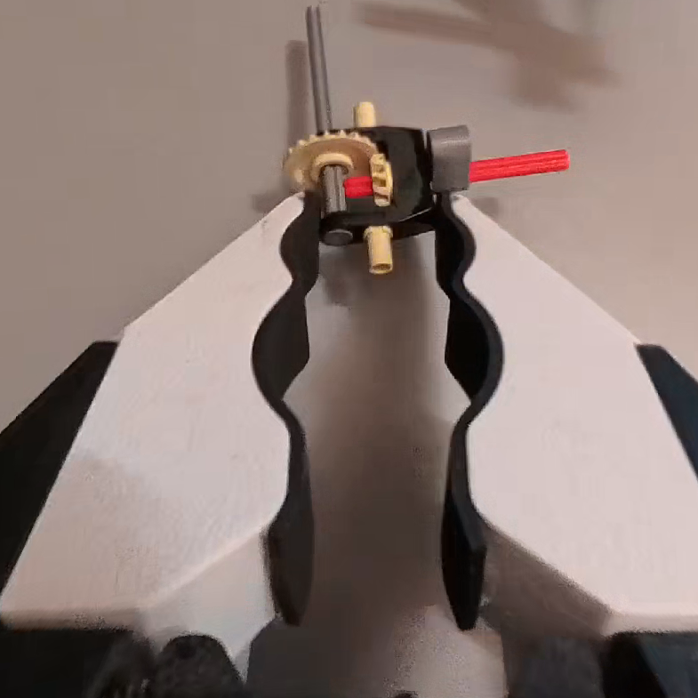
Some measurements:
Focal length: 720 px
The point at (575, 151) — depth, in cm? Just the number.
17.4

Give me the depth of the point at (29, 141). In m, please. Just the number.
0.167

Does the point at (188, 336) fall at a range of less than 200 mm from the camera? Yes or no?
yes

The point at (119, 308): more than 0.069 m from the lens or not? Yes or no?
yes

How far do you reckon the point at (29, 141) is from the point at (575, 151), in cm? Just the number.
13.3

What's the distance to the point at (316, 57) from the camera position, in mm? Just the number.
166

